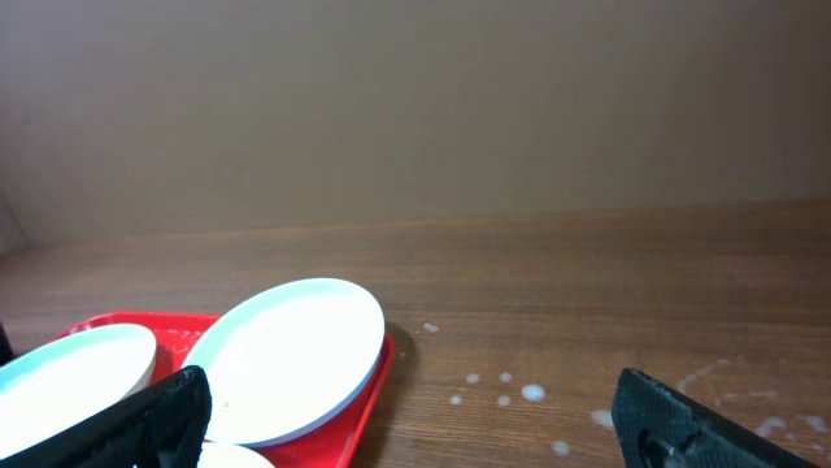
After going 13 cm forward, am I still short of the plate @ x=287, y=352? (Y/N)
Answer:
Y
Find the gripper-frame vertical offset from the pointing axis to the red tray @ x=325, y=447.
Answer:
19.5 cm down
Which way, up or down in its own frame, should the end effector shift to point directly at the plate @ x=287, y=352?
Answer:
down
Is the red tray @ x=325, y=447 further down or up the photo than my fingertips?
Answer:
down
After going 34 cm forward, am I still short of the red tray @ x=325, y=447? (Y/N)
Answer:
N
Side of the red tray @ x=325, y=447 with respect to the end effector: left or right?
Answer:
left
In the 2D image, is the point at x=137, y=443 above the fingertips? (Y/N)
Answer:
N
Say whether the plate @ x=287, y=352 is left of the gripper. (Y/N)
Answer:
Y
